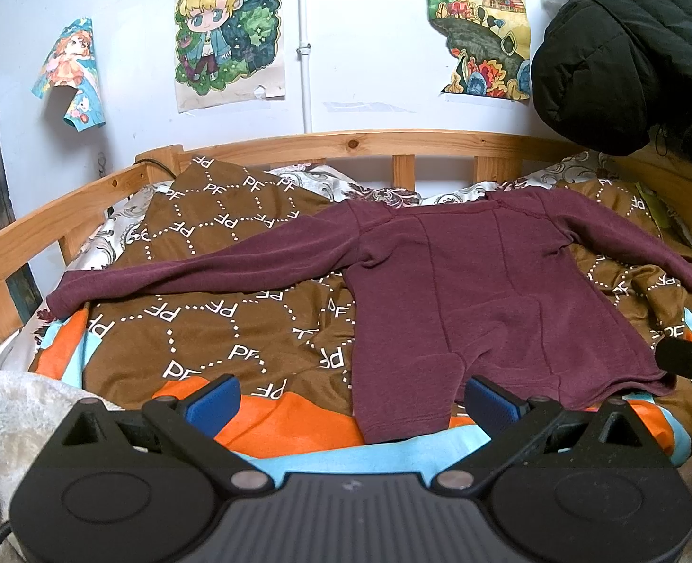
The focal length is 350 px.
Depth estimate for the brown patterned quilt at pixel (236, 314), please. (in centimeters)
38.4 centimeters or so.
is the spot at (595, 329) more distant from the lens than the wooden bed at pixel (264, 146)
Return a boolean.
False
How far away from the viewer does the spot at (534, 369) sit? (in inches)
Maybe 12.3 inches.
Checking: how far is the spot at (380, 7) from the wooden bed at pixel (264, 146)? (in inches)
roughly 16.5 inches
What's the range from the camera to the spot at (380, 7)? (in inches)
Approximately 23.7 inches.
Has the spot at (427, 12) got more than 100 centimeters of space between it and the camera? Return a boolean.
False
